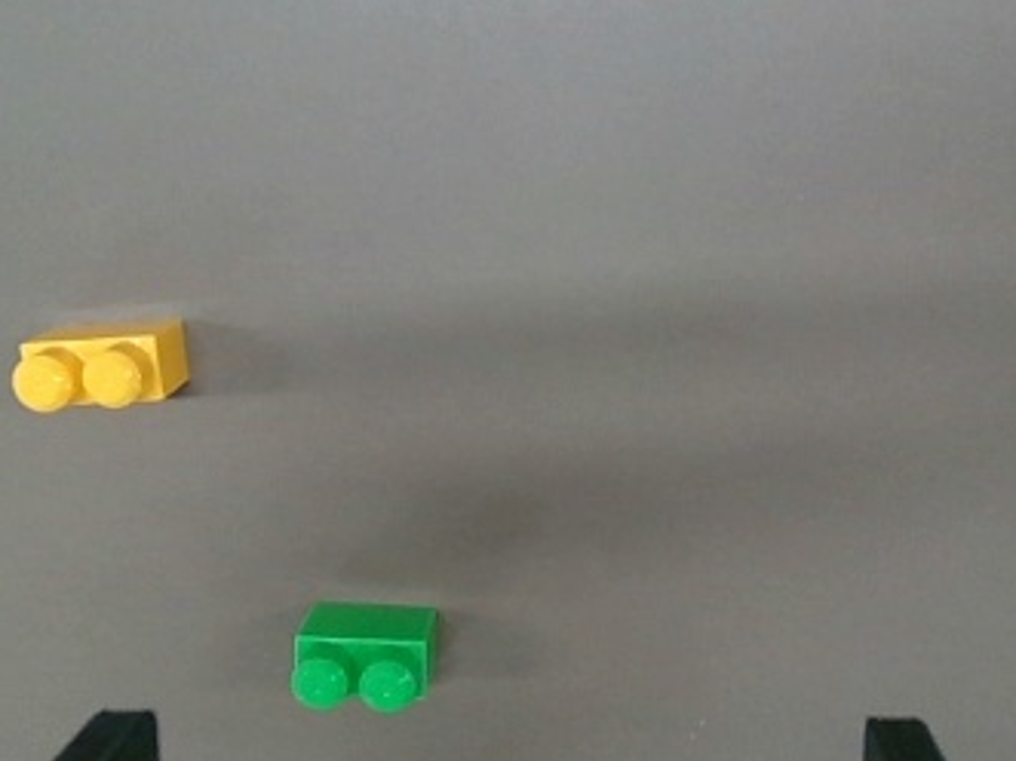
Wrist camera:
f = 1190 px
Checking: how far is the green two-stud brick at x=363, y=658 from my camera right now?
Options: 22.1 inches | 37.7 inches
22.1 inches
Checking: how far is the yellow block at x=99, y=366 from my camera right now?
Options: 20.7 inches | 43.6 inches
20.7 inches
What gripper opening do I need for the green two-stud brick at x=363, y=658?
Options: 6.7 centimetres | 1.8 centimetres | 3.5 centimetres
6.7 centimetres
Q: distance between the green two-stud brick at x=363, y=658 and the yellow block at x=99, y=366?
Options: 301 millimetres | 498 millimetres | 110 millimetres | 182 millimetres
182 millimetres
